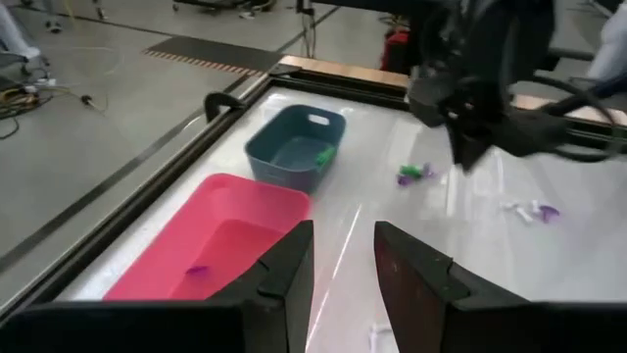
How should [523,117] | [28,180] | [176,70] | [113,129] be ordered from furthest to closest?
[176,70], [113,129], [28,180], [523,117]

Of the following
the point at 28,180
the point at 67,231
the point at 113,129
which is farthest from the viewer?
the point at 113,129

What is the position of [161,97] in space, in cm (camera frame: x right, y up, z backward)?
(-115.2, 60.8, -234.4)

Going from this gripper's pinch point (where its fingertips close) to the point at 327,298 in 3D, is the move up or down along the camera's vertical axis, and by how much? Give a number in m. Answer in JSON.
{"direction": "down", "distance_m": 0.104}

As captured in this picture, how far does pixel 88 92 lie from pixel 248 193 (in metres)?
2.669

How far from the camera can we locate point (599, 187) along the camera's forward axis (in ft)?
1.535

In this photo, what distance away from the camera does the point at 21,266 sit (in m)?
1.280

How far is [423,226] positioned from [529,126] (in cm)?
16.9

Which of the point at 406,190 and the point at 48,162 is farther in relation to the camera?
the point at 48,162

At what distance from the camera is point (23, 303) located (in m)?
0.296

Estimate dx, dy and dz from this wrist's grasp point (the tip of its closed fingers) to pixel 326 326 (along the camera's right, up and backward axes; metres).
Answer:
(0.000, -0.122, -0.195)

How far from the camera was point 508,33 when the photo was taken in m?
0.238

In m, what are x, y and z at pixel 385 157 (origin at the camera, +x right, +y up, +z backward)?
(0.110, 0.035, -0.507)

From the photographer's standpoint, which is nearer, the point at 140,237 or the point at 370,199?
the point at 140,237

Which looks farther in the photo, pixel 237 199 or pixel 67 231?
pixel 67 231

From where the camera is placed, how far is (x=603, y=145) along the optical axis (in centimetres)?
54.0

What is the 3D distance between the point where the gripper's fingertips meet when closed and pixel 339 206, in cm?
31.6

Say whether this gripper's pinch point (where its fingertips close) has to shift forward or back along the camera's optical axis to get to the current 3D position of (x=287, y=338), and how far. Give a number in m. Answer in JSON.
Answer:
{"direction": "back", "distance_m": 0.049}

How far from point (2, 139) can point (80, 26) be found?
6.908 feet

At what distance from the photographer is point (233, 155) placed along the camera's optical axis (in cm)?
50.0

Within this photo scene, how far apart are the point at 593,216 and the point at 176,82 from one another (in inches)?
106.22

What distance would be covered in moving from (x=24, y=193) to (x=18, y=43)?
5.587ft

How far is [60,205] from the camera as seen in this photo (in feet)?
5.014

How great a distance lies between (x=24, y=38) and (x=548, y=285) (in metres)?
3.617

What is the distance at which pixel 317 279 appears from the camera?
34.2 cm

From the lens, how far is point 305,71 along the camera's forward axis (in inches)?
27.96

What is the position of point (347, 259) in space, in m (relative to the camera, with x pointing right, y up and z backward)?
(0.035, -0.091, -0.362)
